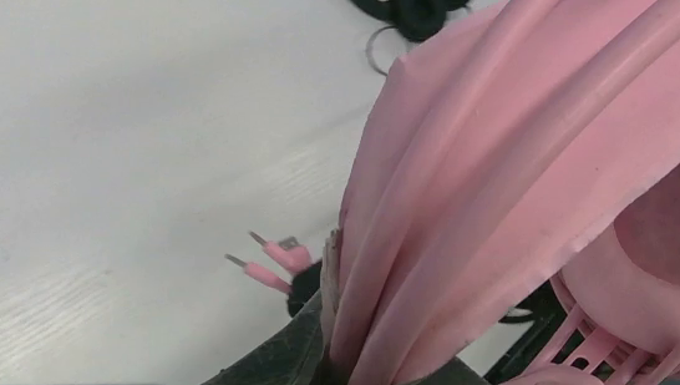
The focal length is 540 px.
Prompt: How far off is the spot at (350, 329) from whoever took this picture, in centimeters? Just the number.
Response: 9.2

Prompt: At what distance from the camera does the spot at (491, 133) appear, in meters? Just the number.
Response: 0.085

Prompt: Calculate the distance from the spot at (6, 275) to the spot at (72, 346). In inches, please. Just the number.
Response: 2.8

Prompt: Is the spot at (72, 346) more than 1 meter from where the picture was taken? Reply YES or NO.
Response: NO

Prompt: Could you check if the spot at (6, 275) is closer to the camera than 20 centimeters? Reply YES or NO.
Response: NO

